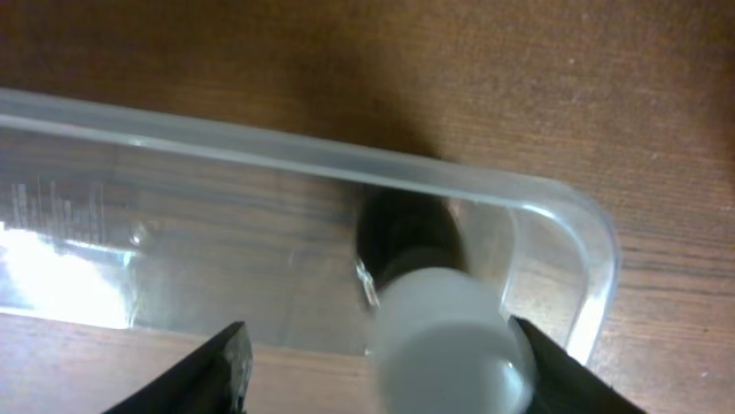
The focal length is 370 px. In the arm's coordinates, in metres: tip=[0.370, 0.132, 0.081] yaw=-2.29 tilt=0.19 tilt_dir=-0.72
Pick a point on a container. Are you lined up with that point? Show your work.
Container: at (177, 216)
Going straight down, the gripper lands at: (364, 234)
Error right in the image ≈ -0.092 m
Error up in the image ≈ 0.007 m
Image right, in the arm's axes = (cos(yaw), sin(yaw)) = (cos(-2.29), sin(-2.29)) = (-0.659, -0.752)
Image up, in the arm's axes = (-sin(yaw), cos(yaw)) = (0.752, -0.659)
Move = error right * image right + error up * image up = -0.092 * (-0.659, -0.752) + 0.007 * (0.752, -0.659) = (0.066, 0.065) m
Goal = tip + move = (0.370, 0.132) + (0.066, 0.065) = (0.436, 0.197) m
Length of the move = sqrt(0.066^2 + 0.065^2) = 0.093 m
Lined up (within 0.02 m)? 0.093 >= 0.02, so no
